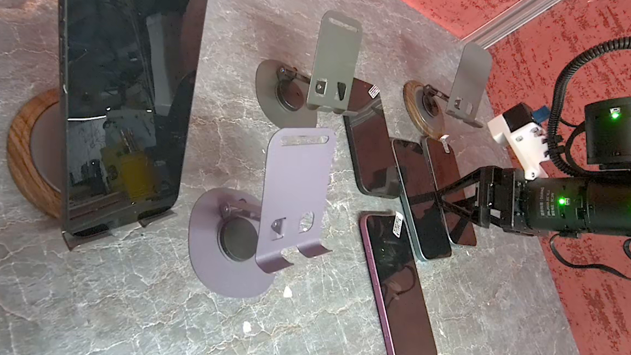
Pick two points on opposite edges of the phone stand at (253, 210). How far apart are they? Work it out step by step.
Real size ≈ 10.0 cm
Edge pixels: (194, 207), (322, 215)
Apparent size = √((322 - 194)² + (215 - 207)²) = 128 px
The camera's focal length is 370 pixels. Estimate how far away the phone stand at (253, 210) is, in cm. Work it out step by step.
Distance = focal length · real size / apparent size = 370 · 10.0 / 128 = 28.9 cm
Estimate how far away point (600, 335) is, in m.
0.64
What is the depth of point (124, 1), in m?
0.17
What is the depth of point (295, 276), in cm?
32.1
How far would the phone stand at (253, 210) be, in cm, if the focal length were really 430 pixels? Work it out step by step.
Distance = focal length · real size / apparent size = 430 · 10.0 / 128 = 33.6 cm
